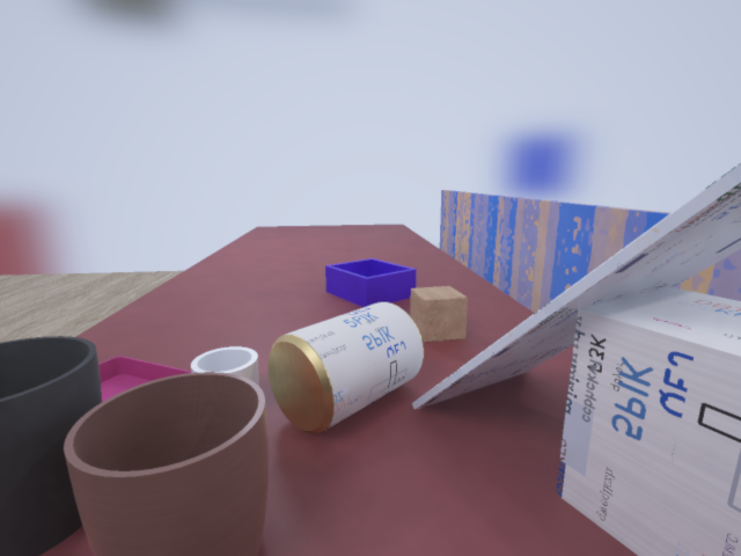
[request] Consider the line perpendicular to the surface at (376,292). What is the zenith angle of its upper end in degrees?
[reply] 90
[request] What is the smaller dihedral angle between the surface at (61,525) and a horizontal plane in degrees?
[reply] 82
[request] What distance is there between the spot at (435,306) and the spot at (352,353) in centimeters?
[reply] 18.4
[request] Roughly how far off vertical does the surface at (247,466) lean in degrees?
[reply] 1
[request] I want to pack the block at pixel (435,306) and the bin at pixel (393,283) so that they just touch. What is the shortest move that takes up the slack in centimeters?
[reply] 9.3
